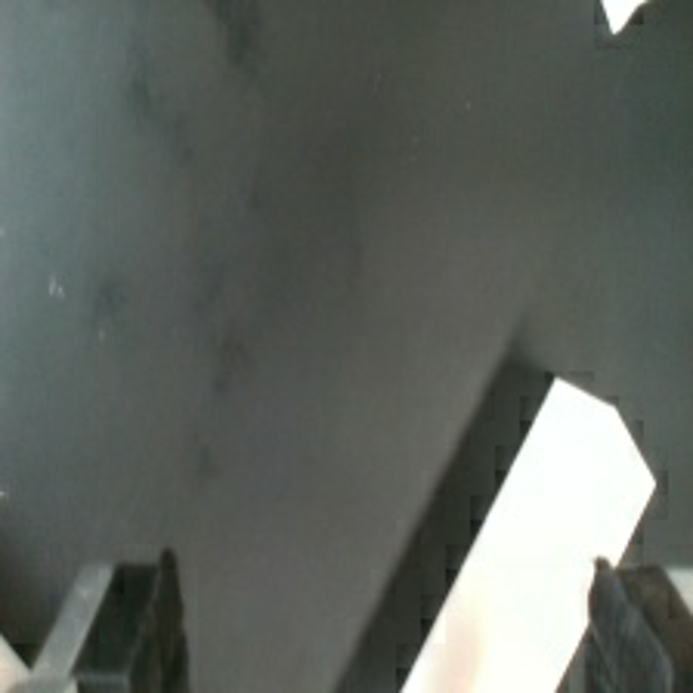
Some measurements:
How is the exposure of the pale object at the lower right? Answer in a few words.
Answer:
Overexposed, almost pure white
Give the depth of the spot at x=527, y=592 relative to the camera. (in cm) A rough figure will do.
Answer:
15
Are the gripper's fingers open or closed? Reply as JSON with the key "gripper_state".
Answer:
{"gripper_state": "open"}
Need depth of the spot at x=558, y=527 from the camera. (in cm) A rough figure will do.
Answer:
15
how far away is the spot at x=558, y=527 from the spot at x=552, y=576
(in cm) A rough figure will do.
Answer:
1
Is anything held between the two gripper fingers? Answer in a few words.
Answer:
No, nothing between them
